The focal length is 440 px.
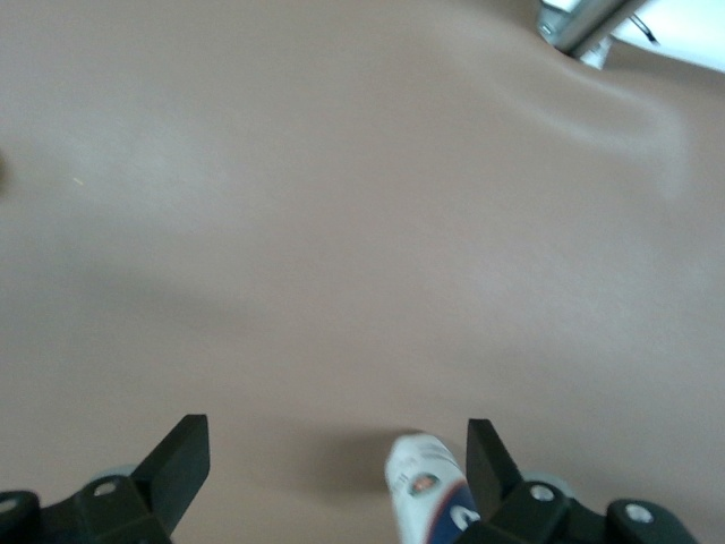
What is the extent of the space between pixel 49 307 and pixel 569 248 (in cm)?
57.1

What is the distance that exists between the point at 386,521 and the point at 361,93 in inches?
18.70

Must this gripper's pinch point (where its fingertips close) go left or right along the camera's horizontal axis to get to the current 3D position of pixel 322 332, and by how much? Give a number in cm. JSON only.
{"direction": "left", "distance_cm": 3.7}

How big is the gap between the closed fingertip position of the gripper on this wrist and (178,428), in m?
0.057

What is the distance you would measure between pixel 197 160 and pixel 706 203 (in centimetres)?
56.9

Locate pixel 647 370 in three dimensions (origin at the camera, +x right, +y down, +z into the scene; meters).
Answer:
(0.323, 0.107, 0.499)

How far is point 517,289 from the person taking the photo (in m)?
0.489

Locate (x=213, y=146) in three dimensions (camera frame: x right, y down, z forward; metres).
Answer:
(-0.163, -0.139, 0.468)

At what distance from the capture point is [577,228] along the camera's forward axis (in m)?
0.489

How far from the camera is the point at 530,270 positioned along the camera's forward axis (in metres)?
0.489

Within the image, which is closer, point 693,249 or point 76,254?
point 76,254

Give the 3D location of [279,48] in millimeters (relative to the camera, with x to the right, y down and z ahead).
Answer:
(-93, -245, 467)

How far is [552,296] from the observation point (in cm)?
49.1

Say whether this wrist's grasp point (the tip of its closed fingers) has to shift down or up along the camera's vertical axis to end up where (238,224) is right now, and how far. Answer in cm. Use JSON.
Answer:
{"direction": "up", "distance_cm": 11.8}

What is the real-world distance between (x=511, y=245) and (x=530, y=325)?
0.093m

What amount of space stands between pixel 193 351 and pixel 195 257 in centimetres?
10.2

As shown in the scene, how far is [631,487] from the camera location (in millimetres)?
503

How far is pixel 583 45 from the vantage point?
1.493 ft

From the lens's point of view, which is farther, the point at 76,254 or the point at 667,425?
the point at 667,425

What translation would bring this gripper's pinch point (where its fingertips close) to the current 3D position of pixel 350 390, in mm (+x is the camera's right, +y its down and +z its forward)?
(-7, 63, 320)

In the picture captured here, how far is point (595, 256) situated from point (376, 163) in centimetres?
26.6

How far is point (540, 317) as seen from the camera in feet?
1.612

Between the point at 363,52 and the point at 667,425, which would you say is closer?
the point at 363,52

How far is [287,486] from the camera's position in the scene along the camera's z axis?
48.5cm

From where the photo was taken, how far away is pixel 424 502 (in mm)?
358
